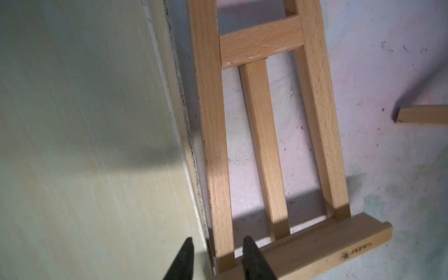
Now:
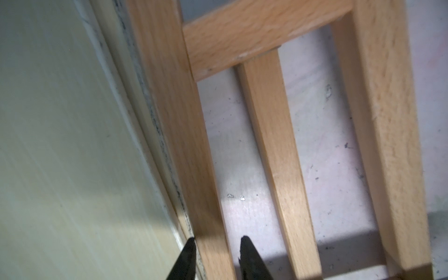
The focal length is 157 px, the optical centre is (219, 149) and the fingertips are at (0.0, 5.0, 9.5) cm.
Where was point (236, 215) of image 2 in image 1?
[231, 175]
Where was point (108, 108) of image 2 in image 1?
[153, 80]
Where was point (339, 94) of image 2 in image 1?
[297, 94]
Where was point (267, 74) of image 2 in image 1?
[259, 73]
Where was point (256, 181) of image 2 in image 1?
[246, 149]
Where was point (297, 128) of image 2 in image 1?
[274, 112]
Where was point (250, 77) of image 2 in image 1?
[249, 73]
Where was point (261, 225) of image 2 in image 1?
[248, 184]
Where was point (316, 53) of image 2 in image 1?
[285, 67]
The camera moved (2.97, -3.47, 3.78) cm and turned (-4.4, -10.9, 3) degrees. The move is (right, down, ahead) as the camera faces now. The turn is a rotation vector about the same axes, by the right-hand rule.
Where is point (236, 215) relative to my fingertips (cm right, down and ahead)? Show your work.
In image 1: (231, 175)
Lens distortion: small
Corrected for the turn = (231, 175) rotated by (4.4, 10.9, -3) degrees = (263, 162)
Parallax in y = 162 - 215 = -53 px
Pixels from centre = 162 - 149 = 13 px
Depth = (focal length × move down - pixels from centre × move ahead) / parallax = (157 × (-3.47) - 13 × 3.78) / (-53) = (-544.79 - 49.14) / (-53) = -593.93 / (-53) = 11.2 cm
Right of the camera ≈ 1.3 cm
Down from the camera ≈ 4.4 cm
From the fingertips = (right, down, depth) - fingertips = (1.3, 4.4, 11.2) - (0.0, 5.0, 9.5) = (1.3, -0.6, 1.7) cm
Is that point where the fingertips would close? no
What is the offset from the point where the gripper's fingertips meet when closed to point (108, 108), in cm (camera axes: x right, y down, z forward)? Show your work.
In image 1: (153, 80)
Lens distortion: small
Corrected for the turn = (153, 80) rotated by (4.4, 10.9, -3) degrees = (181, 73)
Parallax in x = 181 - 108 = 73 px
Pixels from centre = 181 - 219 = -38 px
Depth = (focal length × move right - pixels from centre × move ahead) / parallax = (157 × 2.97 - (-38) × 3.78) / 73 = (466.29 - (-143.64)) / 73 = 609.93 / 73 = 8.4 cm
Right of the camera = (x - centre x) × depth / focal length = (108 - 219) × 8.4 / 157 = -5.9 cm
Down from the camera = (y - centre y) × depth / focal length = (108 - 149) × 8.4 / 157 = -2.2 cm
From the fingertips = (right, down, depth) - fingertips = (-5.9, -2.2, 8.4) - (0.0, 5.0, 9.5) = (-5.9, -7.2, -1.1) cm
Is that point where the fingertips would close? no
